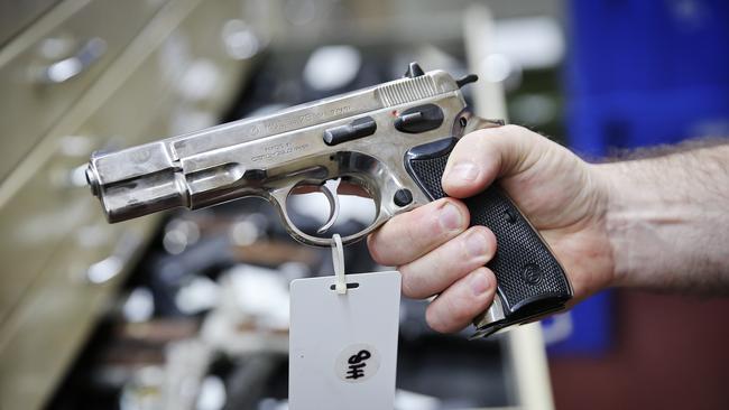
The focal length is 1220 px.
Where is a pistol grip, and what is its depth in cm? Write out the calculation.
Location: (513, 252)
Opposite edges: (430, 145), (546, 313)
Size in the image = √((546 − 430)² + (313 − 145)²) = 204 px
Actual size ≈ 10.2 cm
Depth = focal length × actual size / size in the image = 1220 × 10.2 / 204 = 61.0 cm
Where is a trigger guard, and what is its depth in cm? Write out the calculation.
Location: (314, 240)
Opposite edges: (266, 197), (371, 232)
Size in the image = √((371 − 266)² + (232 − 197)²) = 111 px
Actual size ≈ 5.4 cm
Depth = focal length × actual size / size in the image = 1220 × 5.4 / 111 = 59.4 cm
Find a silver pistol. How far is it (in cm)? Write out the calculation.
Location: (352, 154)
Opposite edges: (97, 154), (541, 238)
Size in the image = √((541 − 97)² + (238 − 154)²) = 452 px
Actual size ≈ 22.1 cm
Depth = focal length × actual size / size in the image = 1220 × 22.1 / 452 = 59.7 cm
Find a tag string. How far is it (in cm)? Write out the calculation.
Location: (339, 264)
Opposite edges: (335, 233), (341, 294)
Size in the image = √((341 − 335)² + (294 − 233)²) = 61 px
Actual size ≈ 2.9 cm
Depth = focal length × actual size / size in the image = 1220 × 2.9 / 61 = 58.0 cm
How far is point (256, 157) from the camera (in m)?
0.581
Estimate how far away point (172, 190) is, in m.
0.571
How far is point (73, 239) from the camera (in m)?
0.810
